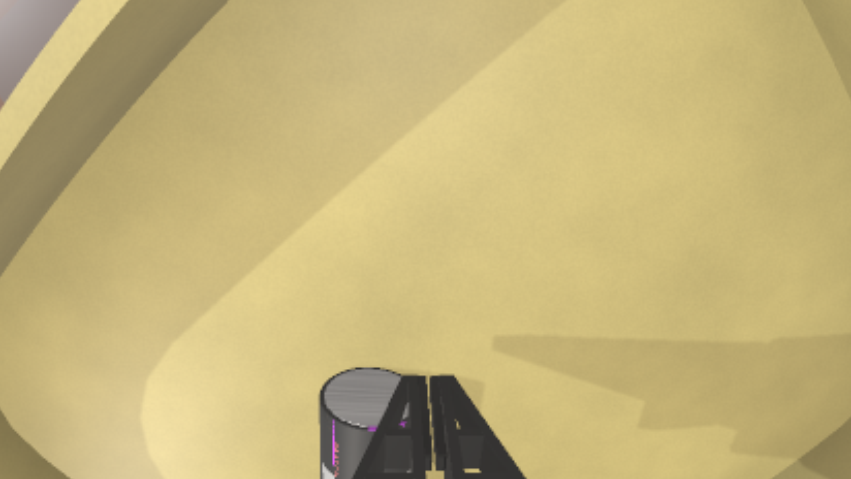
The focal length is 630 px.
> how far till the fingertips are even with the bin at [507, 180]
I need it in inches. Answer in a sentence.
The bin at [507, 180] is 0.9 inches ahead.
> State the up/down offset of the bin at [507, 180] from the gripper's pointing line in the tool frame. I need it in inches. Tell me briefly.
Roughly 1.6 inches up.
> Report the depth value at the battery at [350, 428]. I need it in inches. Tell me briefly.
Maybe 5.7 inches.
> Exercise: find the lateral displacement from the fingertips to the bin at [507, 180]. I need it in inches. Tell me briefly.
Roughly 0.7 inches right for the bin at [507, 180].
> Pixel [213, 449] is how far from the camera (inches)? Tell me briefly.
Somewhere near 7.2 inches.
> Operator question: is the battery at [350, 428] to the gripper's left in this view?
Yes
